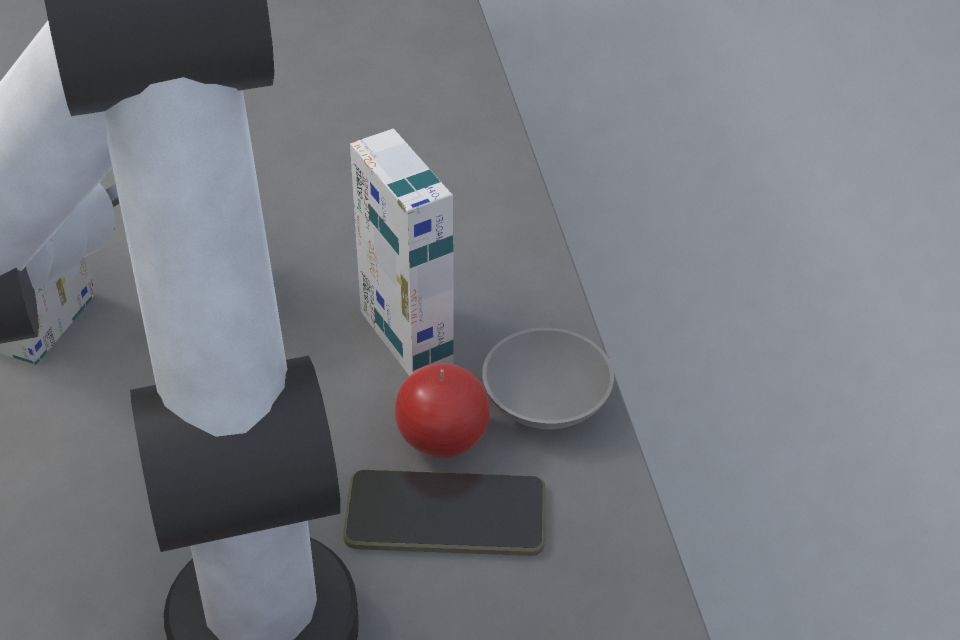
Check whether the distance from the camera to pixel (32, 8) is below 2000mm. Reply YES or NO. YES
What's the camera's distance to the bowl at (547, 377)? I need it in mm. 1172mm
Please tell me the depth of pixel (112, 191) as seen from the camera. I need it in mm. 1021mm
What is the depth value of the box at (404, 250)? I need it in mm. 1083mm
In terms of distance from the camera, does pixel (281, 295) exceed pixel (138, 397)? Reply YES or NO. YES
